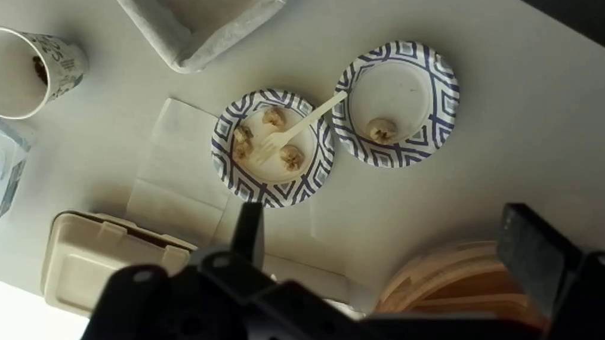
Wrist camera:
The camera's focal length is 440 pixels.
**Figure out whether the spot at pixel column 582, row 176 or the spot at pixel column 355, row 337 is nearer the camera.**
The spot at pixel column 355, row 337

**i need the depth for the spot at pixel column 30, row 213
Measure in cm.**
About 60.1 centimetres

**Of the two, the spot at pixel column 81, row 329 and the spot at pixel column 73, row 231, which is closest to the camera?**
The spot at pixel column 73, row 231

